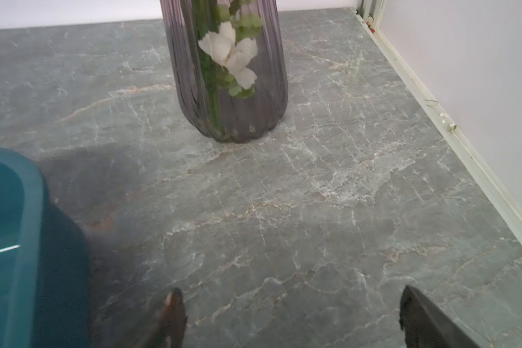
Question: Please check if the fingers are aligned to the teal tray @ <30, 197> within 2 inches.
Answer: nope

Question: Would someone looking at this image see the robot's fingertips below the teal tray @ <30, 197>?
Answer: yep

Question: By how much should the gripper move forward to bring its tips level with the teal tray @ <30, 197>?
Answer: ~32 millimetres

